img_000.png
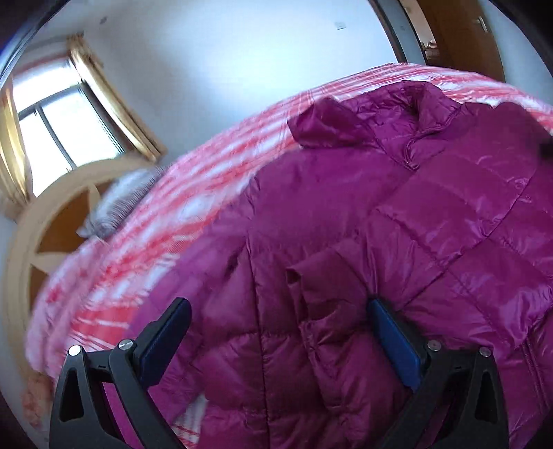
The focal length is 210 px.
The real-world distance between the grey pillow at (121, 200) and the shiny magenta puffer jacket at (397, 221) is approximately 120.1 centimeters.
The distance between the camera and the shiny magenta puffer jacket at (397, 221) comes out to 12.5 centimeters.
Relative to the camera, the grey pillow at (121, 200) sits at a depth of 89.3 centimeters.
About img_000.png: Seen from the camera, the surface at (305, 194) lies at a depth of 19.2 centimeters.
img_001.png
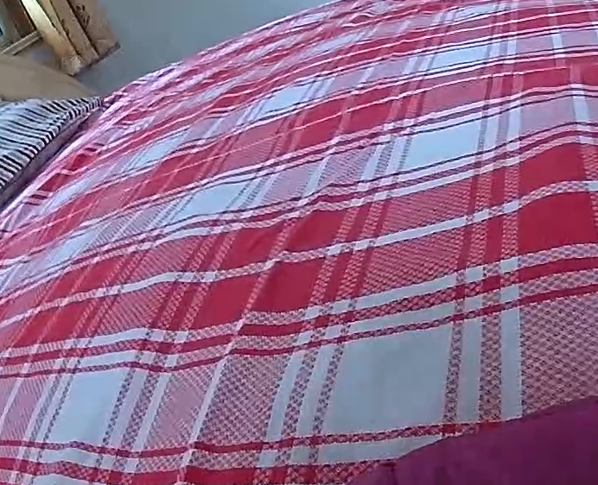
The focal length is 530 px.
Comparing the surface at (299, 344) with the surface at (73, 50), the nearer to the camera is the surface at (299, 344).
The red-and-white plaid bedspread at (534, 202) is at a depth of 21.6 centimeters.
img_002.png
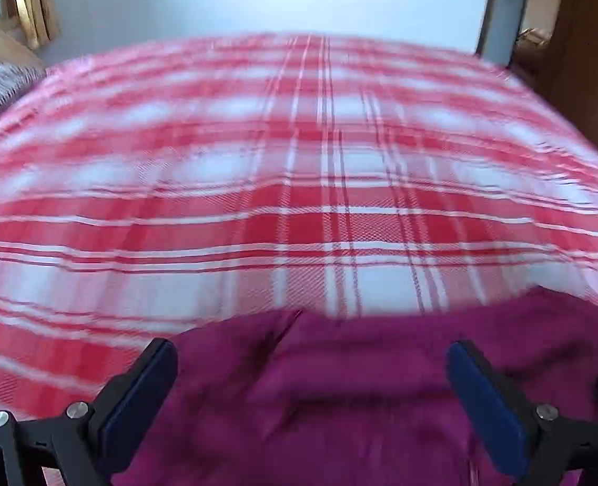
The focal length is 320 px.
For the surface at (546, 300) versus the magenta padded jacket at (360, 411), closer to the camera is the magenta padded jacket at (360, 411).
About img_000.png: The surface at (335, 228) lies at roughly 14.8 centimeters from the camera.
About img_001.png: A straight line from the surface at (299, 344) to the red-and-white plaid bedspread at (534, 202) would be 11.8 centimeters long.
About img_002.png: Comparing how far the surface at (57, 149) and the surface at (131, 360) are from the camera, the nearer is the surface at (131, 360).
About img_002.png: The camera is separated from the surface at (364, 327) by 21.6 centimeters.
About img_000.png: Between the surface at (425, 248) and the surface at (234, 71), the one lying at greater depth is the surface at (234, 71).
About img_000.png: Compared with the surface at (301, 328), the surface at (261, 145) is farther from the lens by 38.4 centimeters.
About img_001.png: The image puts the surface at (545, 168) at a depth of 23.2 centimeters.
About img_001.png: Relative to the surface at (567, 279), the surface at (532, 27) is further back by 24.9 centimeters.
